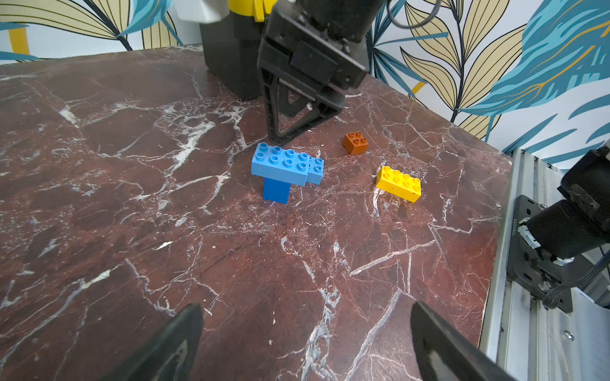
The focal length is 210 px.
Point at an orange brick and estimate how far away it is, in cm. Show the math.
Pixel: (355, 143)
Edge pixels: (350, 132), (360, 154)
Apparent size = sqrt((360 - 350)^2 + (154 - 132)^2) = 24 px
Physical size: about 4.0 cm
Depth = focal length * physical size / apparent size = 210 * 4.0 / 24 = 35.0 cm
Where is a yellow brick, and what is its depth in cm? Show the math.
Pixel: (399, 183)
Edge pixels: (377, 174), (421, 193)
Apparent size = sqrt((421 - 377)^2 + (193 - 174)^2) = 48 px
Physical size: about 7.0 cm
Depth = focal length * physical size / apparent size = 210 * 7.0 / 48 = 30.6 cm
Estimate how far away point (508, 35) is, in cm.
46.2
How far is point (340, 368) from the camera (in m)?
0.187
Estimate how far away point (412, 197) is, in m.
0.329
